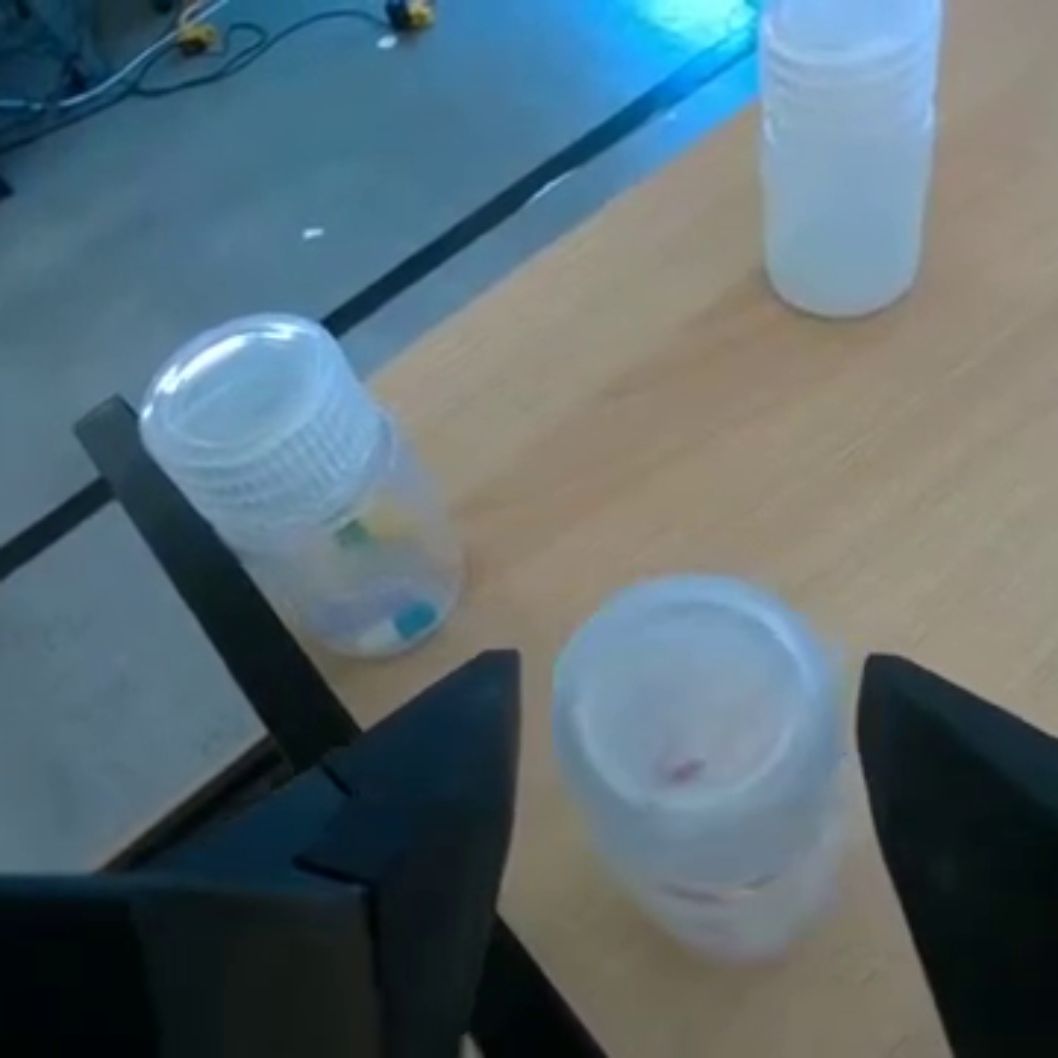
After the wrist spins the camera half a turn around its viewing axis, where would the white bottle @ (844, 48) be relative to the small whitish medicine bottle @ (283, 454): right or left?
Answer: left
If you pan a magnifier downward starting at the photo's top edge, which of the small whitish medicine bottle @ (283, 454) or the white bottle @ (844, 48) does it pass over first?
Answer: the white bottle
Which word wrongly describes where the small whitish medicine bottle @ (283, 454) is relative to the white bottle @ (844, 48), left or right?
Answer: right
